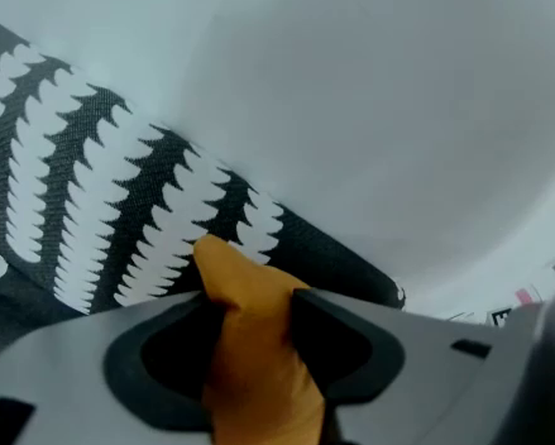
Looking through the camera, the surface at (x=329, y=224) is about 246 millimeters away.
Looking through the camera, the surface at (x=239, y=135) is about 149 millimeters away.
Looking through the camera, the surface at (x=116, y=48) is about 77 millimeters away.
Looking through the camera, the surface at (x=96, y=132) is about 89 millimeters away.
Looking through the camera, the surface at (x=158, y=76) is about 102 millimeters away.
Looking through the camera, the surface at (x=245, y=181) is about 180 millimeters away.
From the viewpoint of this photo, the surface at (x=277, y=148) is 161 millimeters away.
